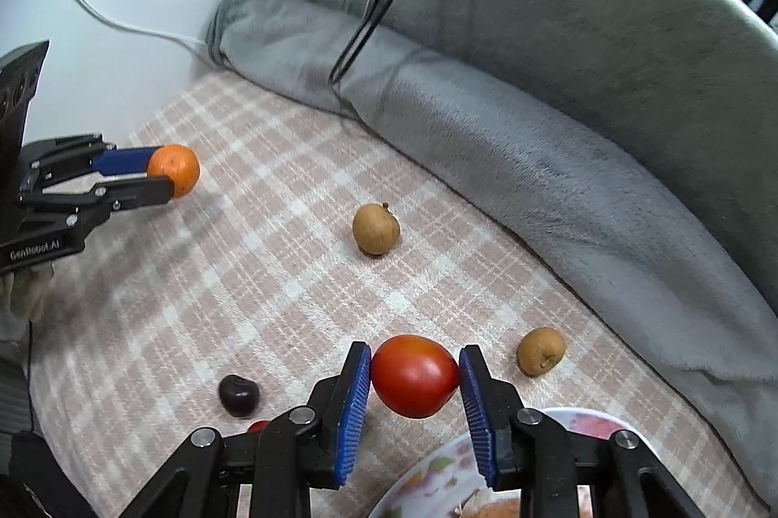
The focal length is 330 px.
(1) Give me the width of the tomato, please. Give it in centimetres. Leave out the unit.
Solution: 3.2
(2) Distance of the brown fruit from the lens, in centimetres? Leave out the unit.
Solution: 16.2
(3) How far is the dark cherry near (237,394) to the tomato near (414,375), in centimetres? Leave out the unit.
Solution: 10.4
